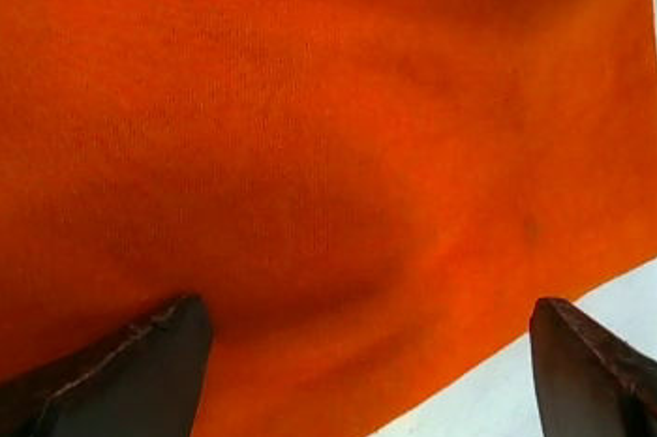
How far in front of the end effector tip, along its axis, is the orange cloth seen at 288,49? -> About 0.038 meters, forward only.
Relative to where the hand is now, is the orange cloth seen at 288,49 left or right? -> Left, as far as I can tell.
